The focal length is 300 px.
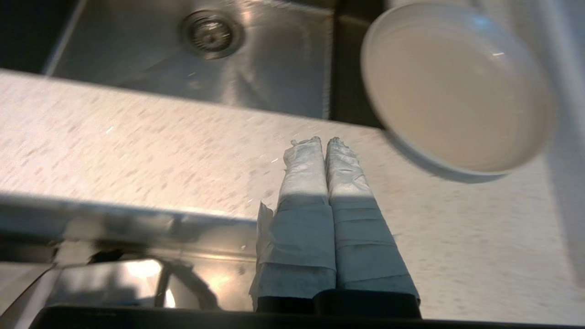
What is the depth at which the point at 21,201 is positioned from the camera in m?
0.22

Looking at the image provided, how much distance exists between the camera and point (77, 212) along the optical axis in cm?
23.7

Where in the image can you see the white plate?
(456,86)

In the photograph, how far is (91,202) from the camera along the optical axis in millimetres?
216
